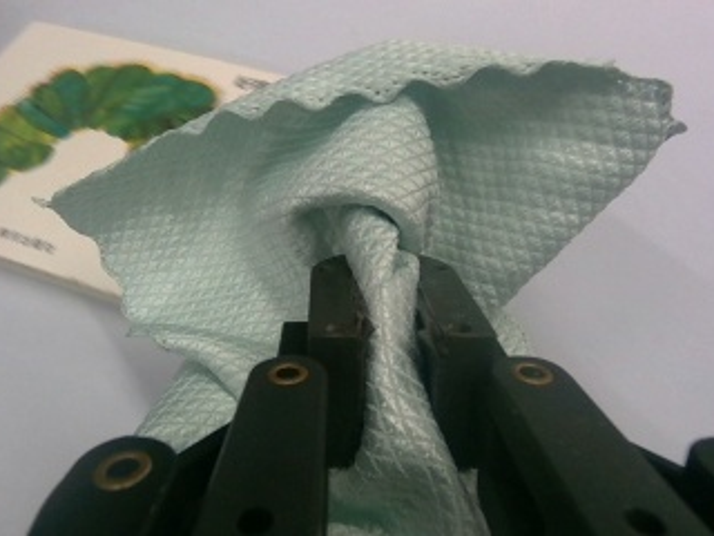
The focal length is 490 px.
[request] depth check: the spot at pixel column 271, row 260 vs the spot at pixel column 119, row 108, which is farther
Options: the spot at pixel column 119, row 108 | the spot at pixel column 271, row 260
[reply] the spot at pixel column 119, row 108
[request] Who is nearer to the camera, the spot at pixel column 215, row 148 or the spot at pixel column 389, row 349?
Options: the spot at pixel column 215, row 148 | the spot at pixel column 389, row 349
[reply] the spot at pixel column 389, row 349
[request] I'd like to know which is nearer the camera: the spot at pixel column 703, row 121 or the spot at pixel column 454, row 342.
Options: the spot at pixel column 703, row 121 | the spot at pixel column 454, row 342
[reply] the spot at pixel column 454, row 342
